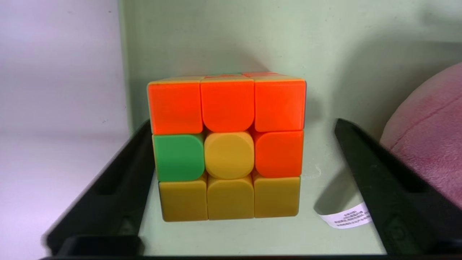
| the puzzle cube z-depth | 3.4 inches |
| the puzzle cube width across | 0.7 inches |
